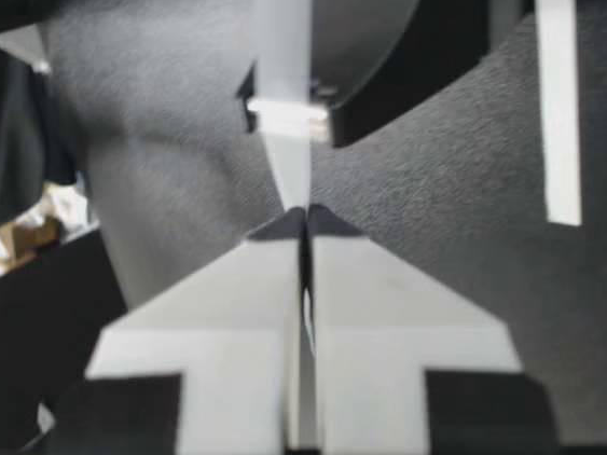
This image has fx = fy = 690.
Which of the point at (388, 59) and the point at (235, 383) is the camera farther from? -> The point at (388, 59) is farther.
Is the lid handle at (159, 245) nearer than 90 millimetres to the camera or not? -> I can't find the lid handle in this picture.
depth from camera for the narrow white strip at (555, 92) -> Looks like 173 millimetres.
